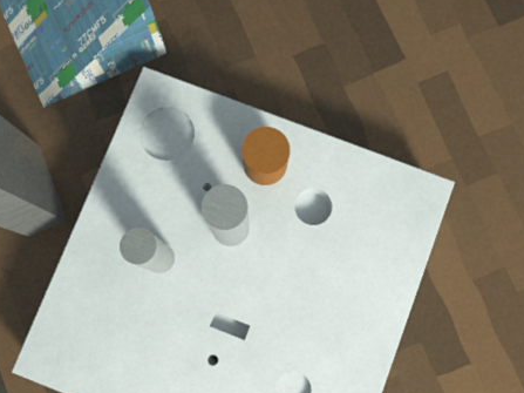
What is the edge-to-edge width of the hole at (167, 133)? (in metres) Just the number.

0.035

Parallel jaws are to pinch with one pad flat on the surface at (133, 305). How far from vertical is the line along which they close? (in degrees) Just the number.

0

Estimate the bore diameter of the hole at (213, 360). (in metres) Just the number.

0.007

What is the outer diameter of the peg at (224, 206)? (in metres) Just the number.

0.023

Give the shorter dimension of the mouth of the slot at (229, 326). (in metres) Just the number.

0.010

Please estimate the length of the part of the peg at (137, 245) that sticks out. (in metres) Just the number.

0.060

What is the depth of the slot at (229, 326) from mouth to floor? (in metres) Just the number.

0.009

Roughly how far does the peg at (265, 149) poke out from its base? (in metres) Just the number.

0.028

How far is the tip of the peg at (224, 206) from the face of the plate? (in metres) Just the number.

0.064

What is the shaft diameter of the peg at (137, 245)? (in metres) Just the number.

0.018

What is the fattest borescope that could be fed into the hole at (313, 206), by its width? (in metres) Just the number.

0.023

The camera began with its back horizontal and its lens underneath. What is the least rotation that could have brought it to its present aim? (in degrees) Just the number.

13

